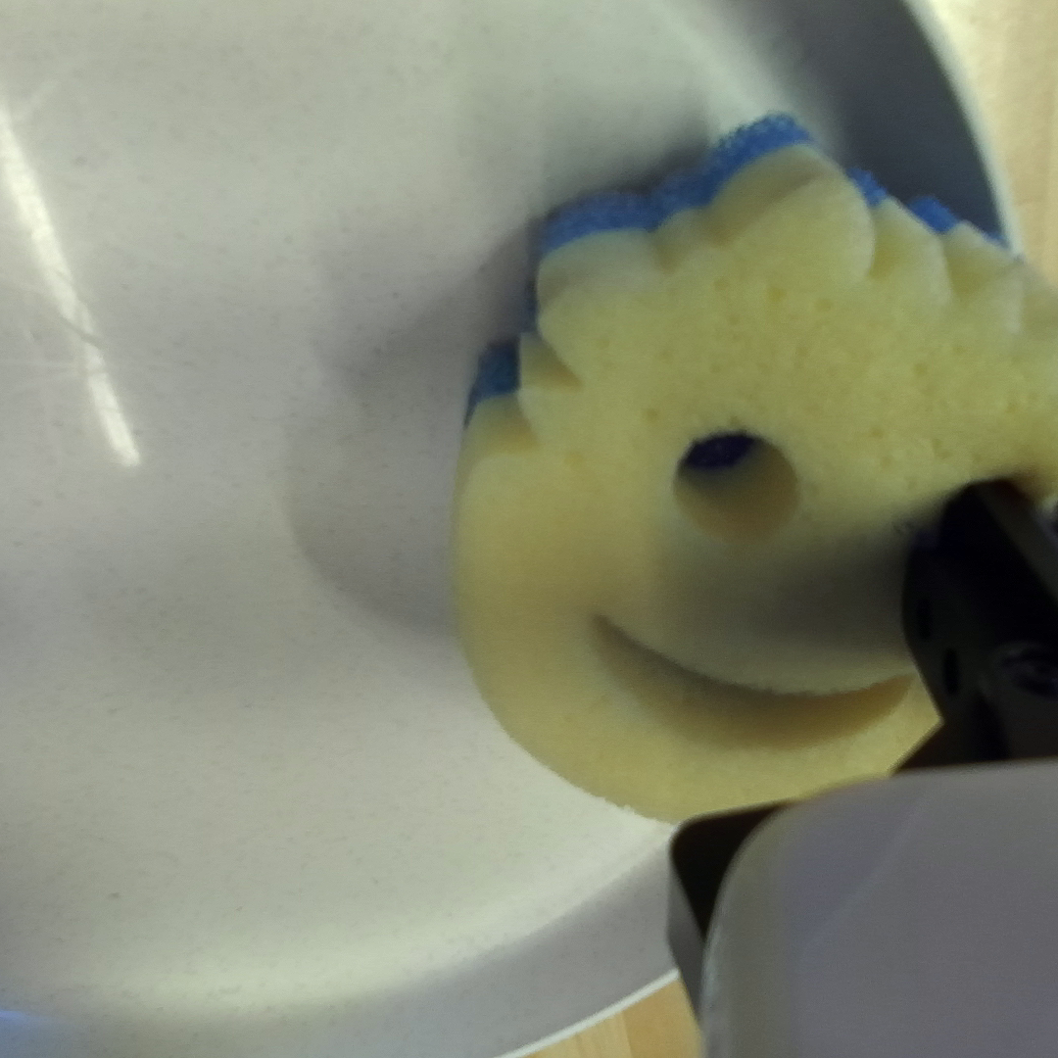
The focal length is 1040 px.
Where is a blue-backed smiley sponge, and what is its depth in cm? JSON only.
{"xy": [800, 358], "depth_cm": 13.5}
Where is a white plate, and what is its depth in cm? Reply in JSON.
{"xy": [101, 802], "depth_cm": 19.3}
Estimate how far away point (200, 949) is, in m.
0.219
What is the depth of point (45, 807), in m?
0.191
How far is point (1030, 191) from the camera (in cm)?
18.4
